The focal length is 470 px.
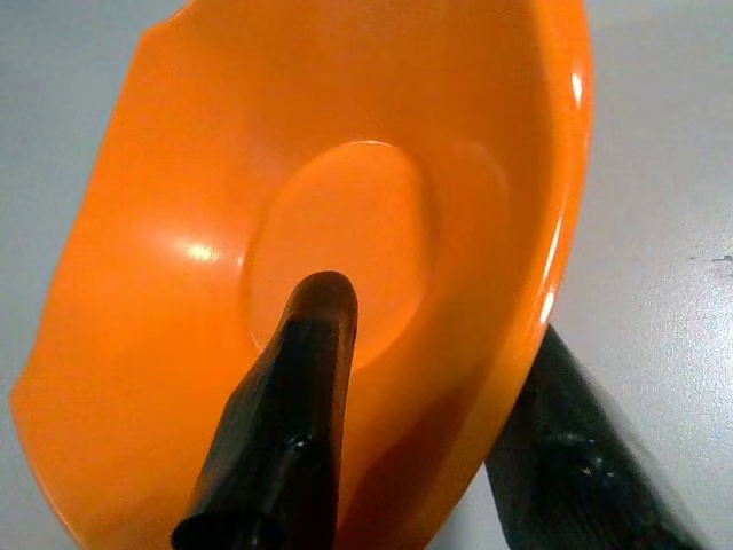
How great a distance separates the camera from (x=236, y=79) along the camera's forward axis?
18.6cm

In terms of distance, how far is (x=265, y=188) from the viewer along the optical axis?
19.4 centimetres

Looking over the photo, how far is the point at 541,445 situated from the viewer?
0.194 feet

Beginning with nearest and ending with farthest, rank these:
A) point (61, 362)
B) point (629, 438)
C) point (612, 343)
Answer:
point (629, 438), point (612, 343), point (61, 362)

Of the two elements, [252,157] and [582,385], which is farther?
[252,157]

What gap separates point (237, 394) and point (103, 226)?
16.4 cm

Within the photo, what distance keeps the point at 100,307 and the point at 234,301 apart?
0.179 feet

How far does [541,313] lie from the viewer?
2.40 inches

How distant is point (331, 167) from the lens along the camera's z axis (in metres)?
0.18

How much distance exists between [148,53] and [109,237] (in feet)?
0.26

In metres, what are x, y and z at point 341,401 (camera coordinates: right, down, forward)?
(-0.003, 0.019, 0.068)

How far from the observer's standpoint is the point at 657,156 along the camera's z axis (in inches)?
5.09

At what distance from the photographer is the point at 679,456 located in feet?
0.34

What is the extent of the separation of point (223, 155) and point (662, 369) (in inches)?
6.74

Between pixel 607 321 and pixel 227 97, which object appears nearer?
pixel 607 321

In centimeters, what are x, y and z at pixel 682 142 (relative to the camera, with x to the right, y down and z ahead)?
(8.8, -3.5, 12.8)

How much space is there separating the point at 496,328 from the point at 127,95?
19.4 cm

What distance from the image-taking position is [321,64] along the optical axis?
165 mm

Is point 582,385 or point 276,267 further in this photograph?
point 276,267

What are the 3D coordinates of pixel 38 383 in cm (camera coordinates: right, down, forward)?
(-12.0, 4.2, 17.0)

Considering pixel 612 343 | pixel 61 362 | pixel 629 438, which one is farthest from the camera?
pixel 61 362

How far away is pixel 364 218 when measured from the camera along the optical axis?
16.3 cm

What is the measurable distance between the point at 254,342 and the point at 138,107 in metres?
0.11
